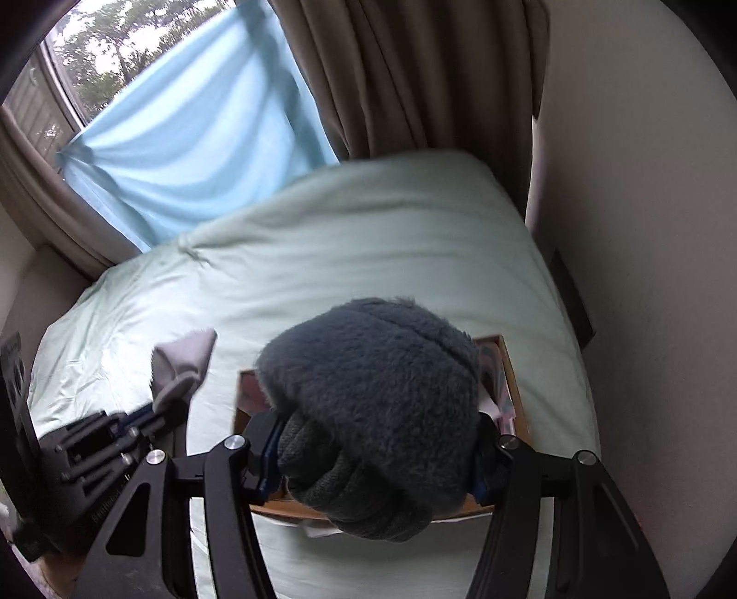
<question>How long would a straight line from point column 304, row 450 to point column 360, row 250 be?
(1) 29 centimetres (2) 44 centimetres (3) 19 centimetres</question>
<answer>(2) 44 centimetres</answer>
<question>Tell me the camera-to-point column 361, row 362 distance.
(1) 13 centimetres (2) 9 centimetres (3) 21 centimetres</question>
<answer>(2) 9 centimetres</answer>
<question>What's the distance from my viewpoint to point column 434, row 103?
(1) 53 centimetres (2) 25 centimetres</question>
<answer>(1) 53 centimetres</answer>
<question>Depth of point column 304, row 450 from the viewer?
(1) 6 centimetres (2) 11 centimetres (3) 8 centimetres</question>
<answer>(3) 8 centimetres</answer>
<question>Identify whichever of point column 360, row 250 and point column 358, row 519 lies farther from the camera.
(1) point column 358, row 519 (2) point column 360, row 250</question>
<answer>(2) point column 360, row 250</answer>
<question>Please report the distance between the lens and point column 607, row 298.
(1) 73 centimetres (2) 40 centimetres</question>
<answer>(2) 40 centimetres</answer>
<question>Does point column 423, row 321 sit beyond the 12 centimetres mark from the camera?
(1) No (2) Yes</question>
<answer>(1) No</answer>
